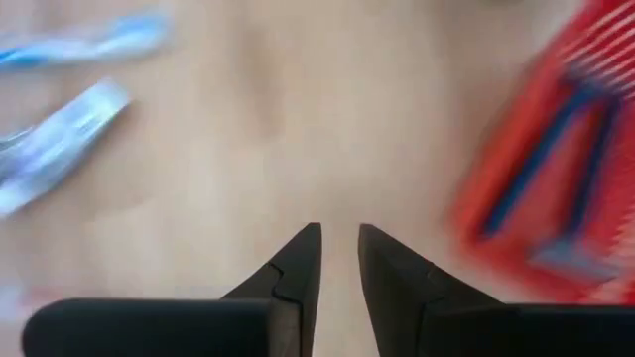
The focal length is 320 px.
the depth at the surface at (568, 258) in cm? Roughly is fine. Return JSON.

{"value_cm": 17}

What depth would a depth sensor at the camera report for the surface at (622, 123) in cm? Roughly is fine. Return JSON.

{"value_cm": 19}

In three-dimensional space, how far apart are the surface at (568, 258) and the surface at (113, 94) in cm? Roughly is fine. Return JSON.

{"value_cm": 29}

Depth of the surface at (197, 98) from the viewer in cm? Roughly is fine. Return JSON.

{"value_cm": 20}

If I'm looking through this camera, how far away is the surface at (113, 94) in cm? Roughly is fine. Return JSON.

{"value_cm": 21}

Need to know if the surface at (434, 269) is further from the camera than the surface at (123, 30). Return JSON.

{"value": false}

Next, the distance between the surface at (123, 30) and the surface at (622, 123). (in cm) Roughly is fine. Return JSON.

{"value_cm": 31}

